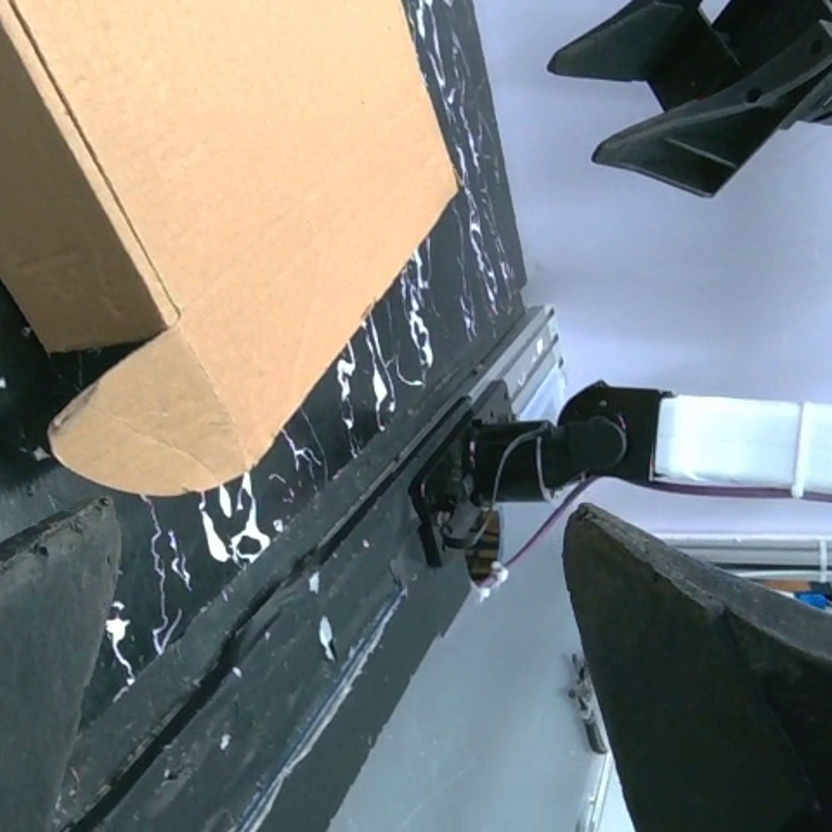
sideways offset of the cardboard @ [182, 148] from fingertips (centimeters; count left as positive): 5.2
the cardboard @ [182, 148] camera distance (centimeters): 24.1
